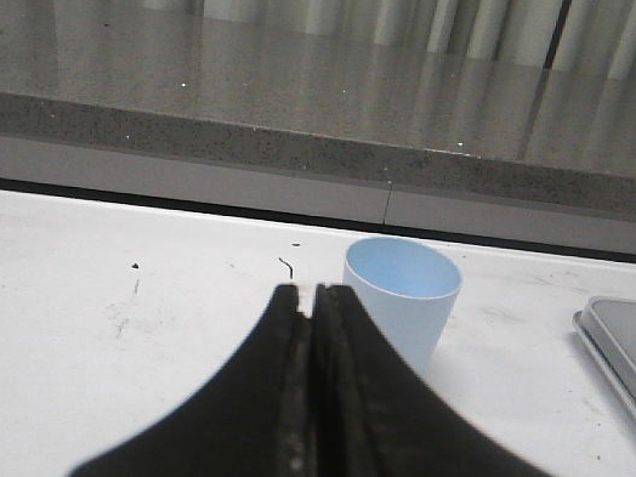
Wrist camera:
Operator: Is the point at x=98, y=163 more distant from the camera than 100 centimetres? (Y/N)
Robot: N
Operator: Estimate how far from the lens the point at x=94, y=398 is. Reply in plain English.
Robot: That's 35.5 centimetres.
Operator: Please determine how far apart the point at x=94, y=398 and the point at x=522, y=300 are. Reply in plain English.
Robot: It's about 35.5 centimetres.
